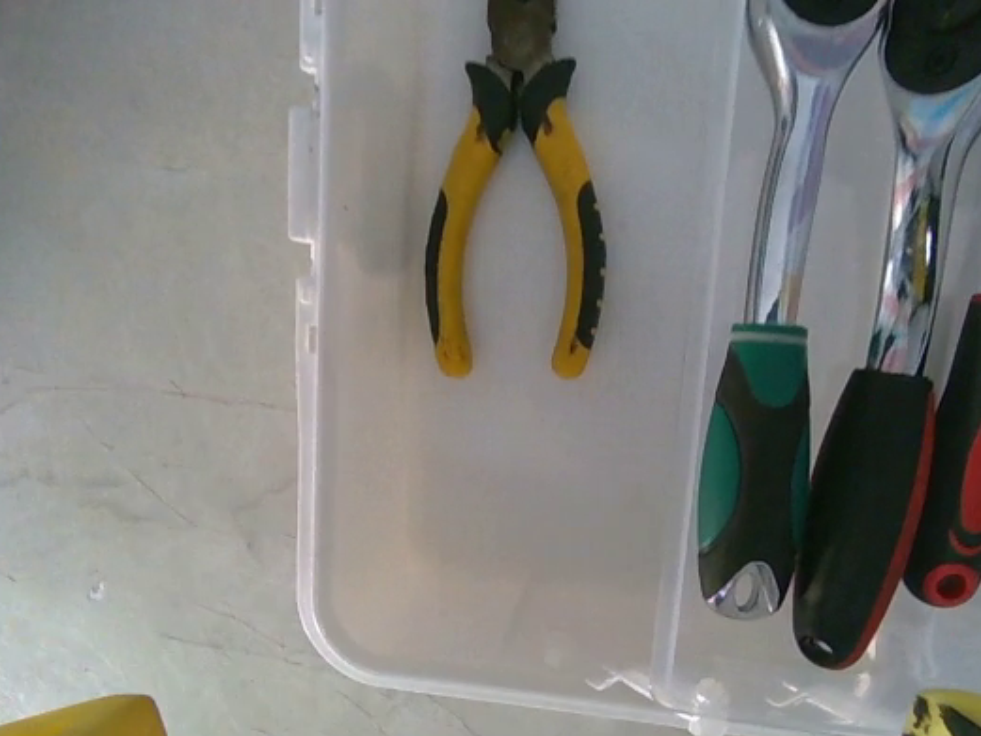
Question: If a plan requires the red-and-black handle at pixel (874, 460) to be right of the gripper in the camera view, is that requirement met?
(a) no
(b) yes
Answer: (b) yes

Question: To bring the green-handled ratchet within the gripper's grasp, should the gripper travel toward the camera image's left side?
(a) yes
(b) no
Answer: (b) no

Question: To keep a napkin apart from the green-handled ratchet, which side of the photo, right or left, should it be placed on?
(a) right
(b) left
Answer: (b) left

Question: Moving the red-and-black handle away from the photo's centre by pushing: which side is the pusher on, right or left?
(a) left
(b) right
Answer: (a) left

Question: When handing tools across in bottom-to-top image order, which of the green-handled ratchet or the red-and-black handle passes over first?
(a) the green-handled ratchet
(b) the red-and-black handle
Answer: (b) the red-and-black handle

